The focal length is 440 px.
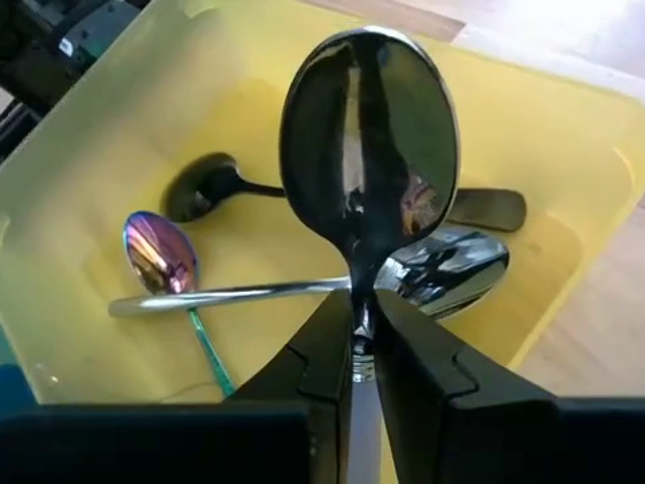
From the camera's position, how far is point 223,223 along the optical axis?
23.8 cm

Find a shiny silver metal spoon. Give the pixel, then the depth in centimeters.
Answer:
(370, 135), 9.6 centimeters

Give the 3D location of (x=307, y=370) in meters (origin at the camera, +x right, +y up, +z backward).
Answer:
(-0.002, -0.020, -0.067)

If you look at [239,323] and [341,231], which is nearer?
[341,231]

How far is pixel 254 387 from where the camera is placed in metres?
0.063

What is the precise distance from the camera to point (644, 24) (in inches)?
7.82

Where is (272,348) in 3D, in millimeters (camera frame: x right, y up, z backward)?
(-23, -49, -200)

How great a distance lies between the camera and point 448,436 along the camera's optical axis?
6.3 cm

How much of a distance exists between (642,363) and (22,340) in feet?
0.789

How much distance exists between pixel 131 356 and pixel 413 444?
0.189 m

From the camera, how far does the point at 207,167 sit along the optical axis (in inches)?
9.39

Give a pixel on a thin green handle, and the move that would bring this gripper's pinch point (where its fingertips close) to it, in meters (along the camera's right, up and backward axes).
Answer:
(211, 352), offset (-0.064, -0.034, -0.100)

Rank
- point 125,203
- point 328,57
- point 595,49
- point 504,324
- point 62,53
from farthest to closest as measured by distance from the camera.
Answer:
point 62,53 → point 125,203 → point 595,49 → point 504,324 → point 328,57

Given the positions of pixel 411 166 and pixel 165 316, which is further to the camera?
pixel 165 316

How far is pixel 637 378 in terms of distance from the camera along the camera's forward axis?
14.7cm

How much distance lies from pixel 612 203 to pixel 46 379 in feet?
0.775

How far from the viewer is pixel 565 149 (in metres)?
0.189

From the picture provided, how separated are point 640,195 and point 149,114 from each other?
27.5 centimetres

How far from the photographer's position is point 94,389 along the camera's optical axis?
0.654 ft

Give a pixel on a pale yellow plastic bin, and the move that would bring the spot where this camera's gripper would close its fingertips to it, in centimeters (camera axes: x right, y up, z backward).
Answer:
(574, 121), offset (10.0, 7.2, -8.3)

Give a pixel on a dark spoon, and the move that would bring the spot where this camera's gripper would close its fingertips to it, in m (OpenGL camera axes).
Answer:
(203, 184), offset (-0.075, 0.049, -0.127)
